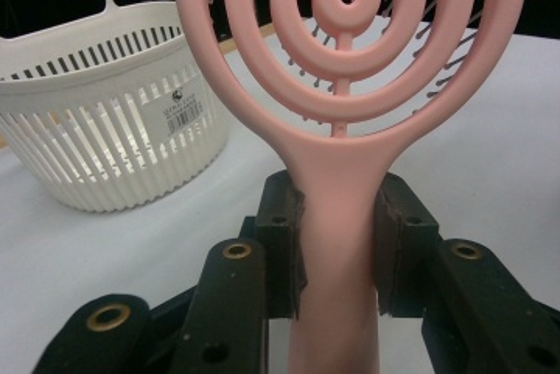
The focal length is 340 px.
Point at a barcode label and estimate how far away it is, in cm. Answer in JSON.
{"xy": [178, 108], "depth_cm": 22.2}
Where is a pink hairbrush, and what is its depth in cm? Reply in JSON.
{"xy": [338, 165], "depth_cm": 8.3}
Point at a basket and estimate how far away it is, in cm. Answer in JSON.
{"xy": [100, 105], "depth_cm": 19.0}
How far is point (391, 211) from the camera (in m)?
0.081
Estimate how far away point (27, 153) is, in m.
0.208
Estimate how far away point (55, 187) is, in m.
0.227
